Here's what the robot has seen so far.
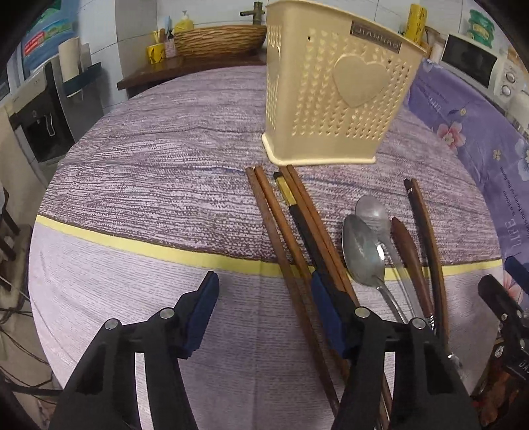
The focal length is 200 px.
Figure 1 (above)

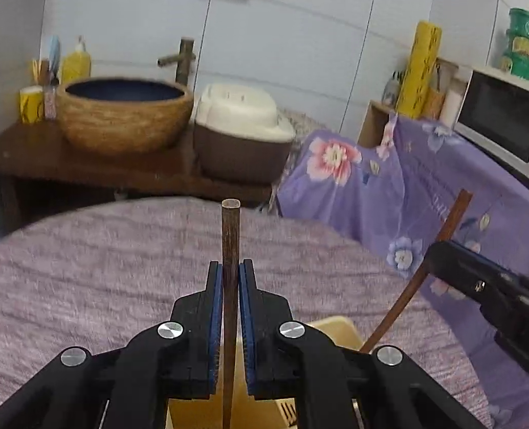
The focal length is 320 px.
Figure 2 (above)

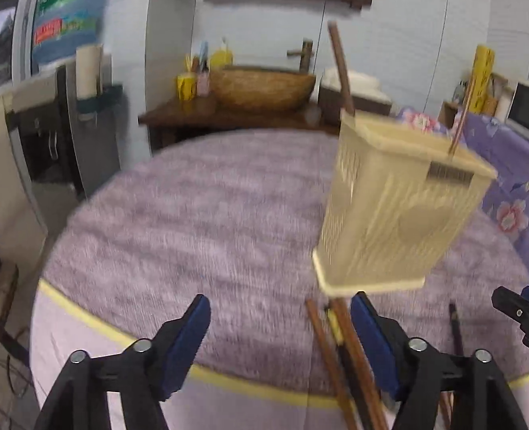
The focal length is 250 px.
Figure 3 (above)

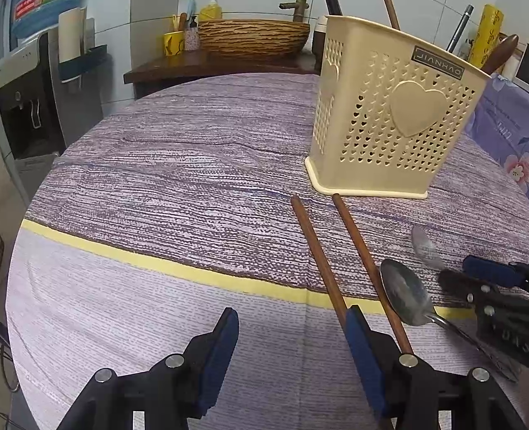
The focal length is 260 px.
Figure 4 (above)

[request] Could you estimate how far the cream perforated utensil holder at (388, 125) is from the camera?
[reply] 17.8 centimetres
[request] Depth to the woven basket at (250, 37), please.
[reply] 62.1 centimetres
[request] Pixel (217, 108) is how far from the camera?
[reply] 36.3 centimetres
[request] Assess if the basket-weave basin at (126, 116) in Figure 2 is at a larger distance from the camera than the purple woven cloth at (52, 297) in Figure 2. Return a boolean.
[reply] True
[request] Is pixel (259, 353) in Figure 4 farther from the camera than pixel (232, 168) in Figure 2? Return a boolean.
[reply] False
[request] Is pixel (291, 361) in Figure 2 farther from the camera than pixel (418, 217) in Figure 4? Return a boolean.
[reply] False
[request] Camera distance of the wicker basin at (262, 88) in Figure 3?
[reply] 67.1 centimetres
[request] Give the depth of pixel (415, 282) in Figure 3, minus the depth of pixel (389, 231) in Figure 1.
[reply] 7.9 centimetres
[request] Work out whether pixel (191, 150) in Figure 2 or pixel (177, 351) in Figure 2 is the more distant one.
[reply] Pixel (191, 150) in Figure 2
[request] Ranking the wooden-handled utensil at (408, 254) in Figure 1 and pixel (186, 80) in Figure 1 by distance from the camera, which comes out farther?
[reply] Pixel (186, 80) in Figure 1
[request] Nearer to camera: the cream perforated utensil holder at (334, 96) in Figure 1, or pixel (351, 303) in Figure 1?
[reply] Pixel (351, 303) in Figure 1
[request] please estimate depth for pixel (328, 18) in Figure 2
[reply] 95.4 centimetres
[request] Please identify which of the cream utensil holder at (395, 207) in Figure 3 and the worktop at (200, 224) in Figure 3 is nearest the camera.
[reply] The cream utensil holder
